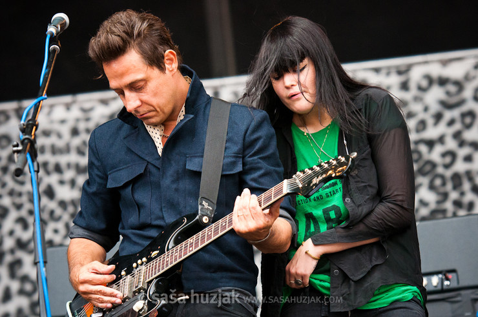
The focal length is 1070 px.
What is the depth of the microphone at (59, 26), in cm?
455.9
